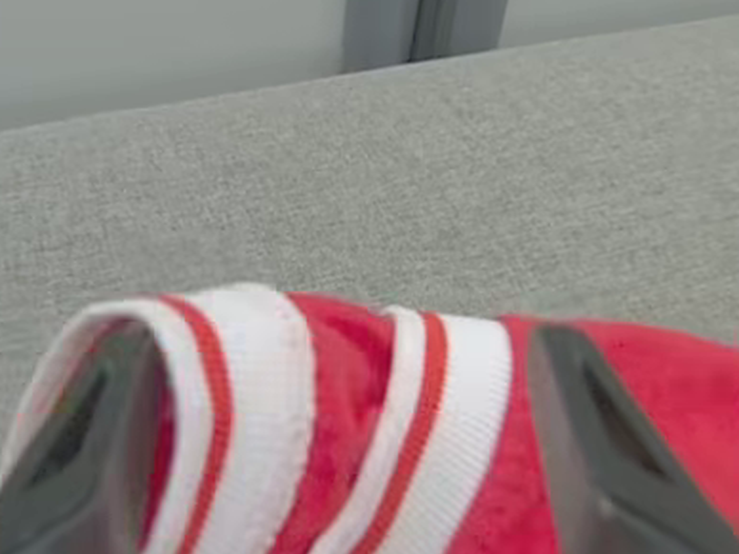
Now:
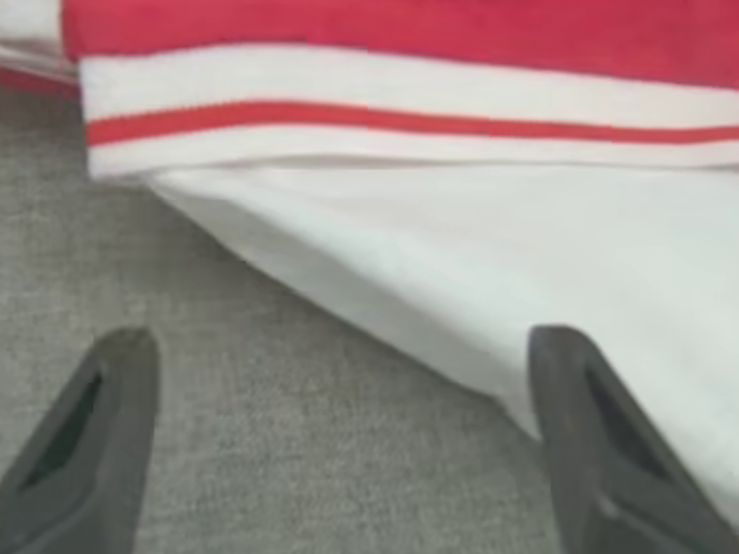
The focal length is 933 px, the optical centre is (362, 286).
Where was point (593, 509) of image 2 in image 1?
on the gripper
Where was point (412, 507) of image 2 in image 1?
out of view
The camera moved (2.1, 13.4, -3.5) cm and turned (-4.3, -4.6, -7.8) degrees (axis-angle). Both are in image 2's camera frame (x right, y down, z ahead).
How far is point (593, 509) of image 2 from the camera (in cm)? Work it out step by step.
Same point in image 1: it moves with the camera, so can't triangulate
Depth by eye ≈ 8.2 cm
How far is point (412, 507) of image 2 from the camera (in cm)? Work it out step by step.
Same point in image 1: out of view, so can't triangulate
Depth by eye ≈ 13.8 cm
